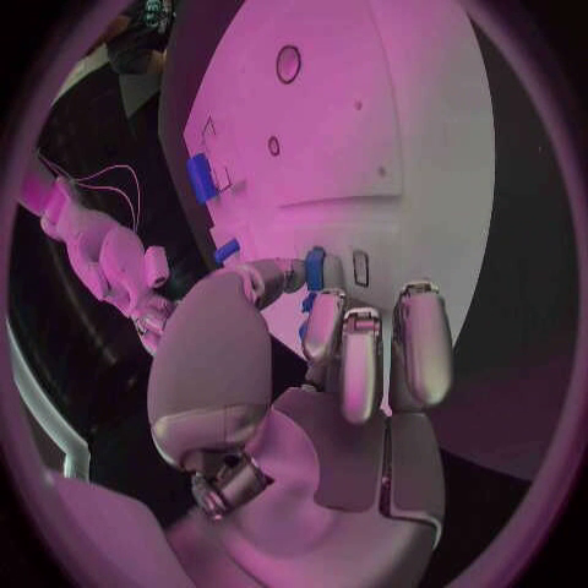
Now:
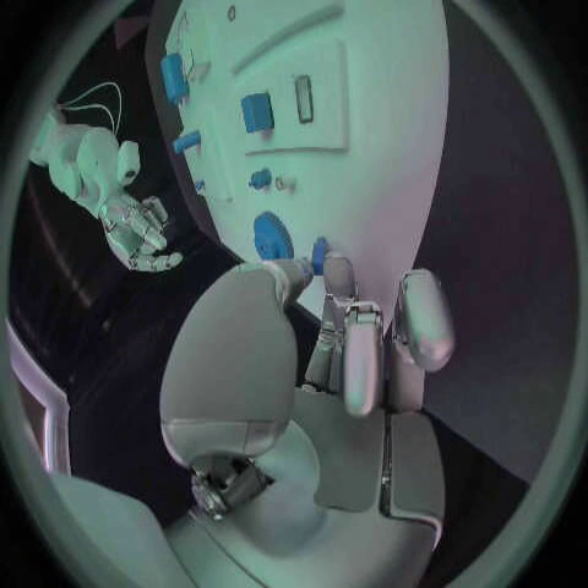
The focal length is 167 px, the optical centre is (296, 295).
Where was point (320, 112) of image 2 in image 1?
[376, 278]
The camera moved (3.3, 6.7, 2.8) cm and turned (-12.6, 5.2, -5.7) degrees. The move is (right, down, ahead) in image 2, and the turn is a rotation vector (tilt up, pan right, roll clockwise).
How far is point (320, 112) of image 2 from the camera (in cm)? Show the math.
Match in image 1: (376, 278)
Lens distortion: too large to triangulate
Depth by eye ≈ 8.3 cm
